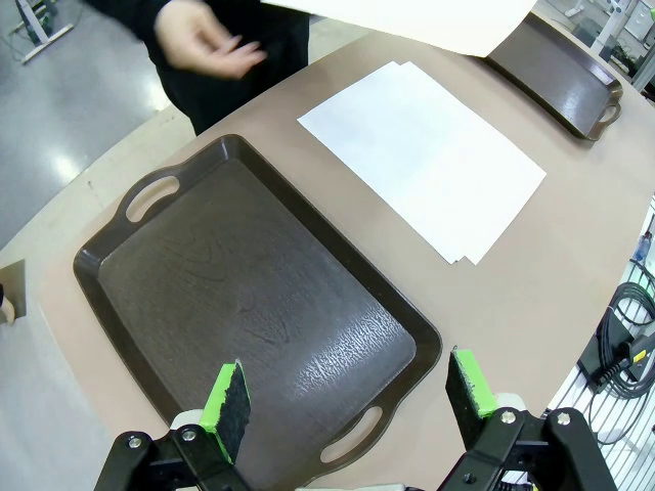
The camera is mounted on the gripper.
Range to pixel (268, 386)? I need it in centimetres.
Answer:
roughly 38.8cm
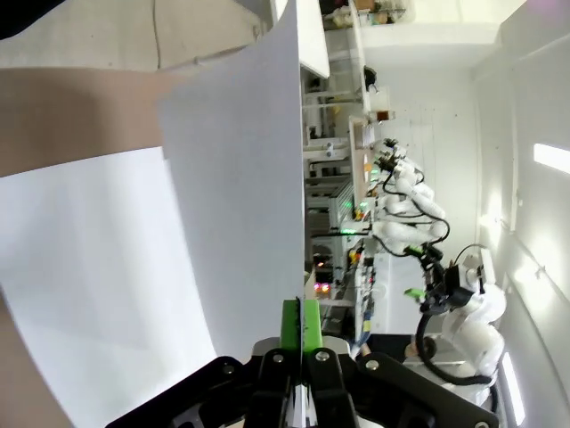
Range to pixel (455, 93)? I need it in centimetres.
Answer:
roughly 374.2cm
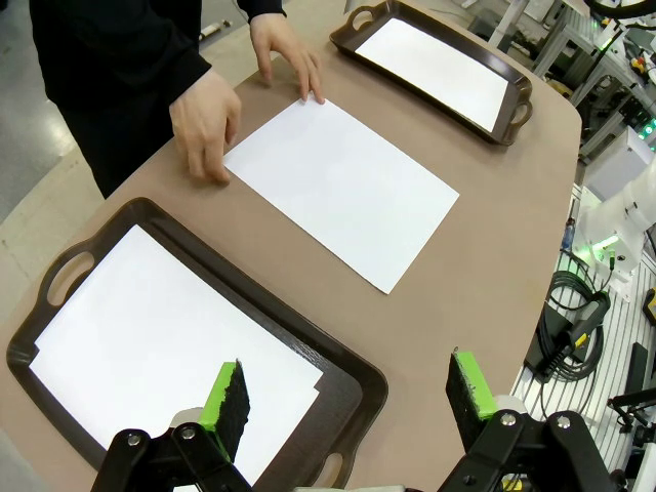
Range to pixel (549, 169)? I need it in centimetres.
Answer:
roughly 63.1cm
